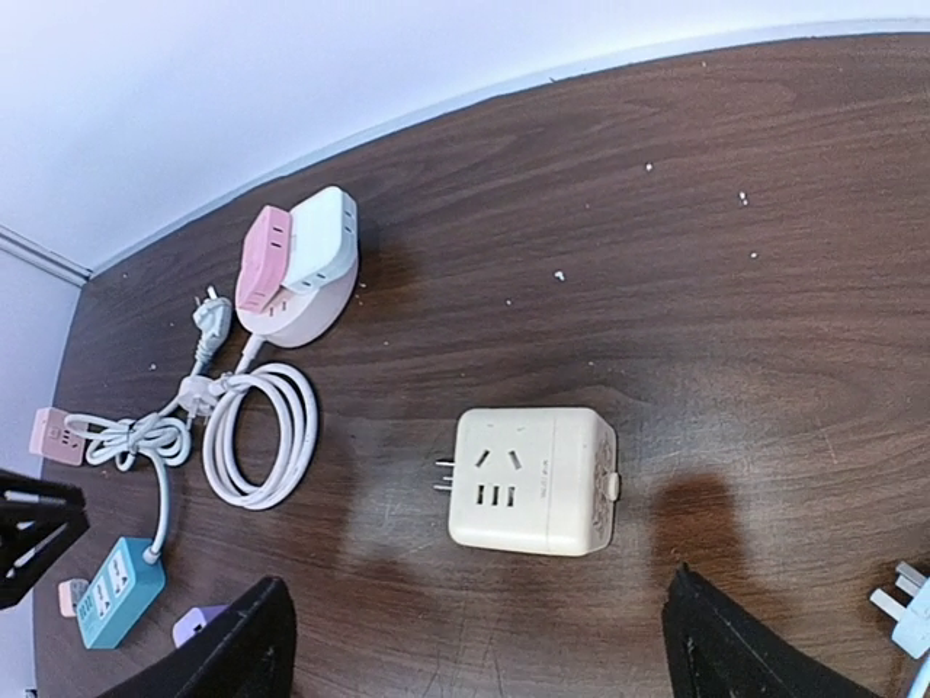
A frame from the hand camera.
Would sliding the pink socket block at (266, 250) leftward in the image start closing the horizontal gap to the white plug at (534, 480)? no
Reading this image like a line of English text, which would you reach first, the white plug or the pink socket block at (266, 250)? the pink socket block
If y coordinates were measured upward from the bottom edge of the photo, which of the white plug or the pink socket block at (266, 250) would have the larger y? the pink socket block
